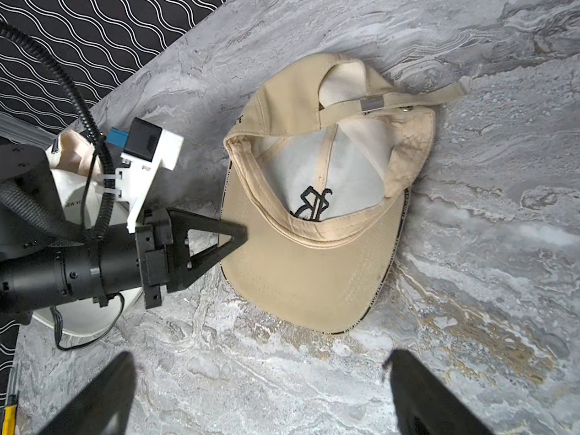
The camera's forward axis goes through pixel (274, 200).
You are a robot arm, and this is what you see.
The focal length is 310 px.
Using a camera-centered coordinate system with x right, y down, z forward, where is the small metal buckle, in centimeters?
(10.2, -8.0, 29.4)
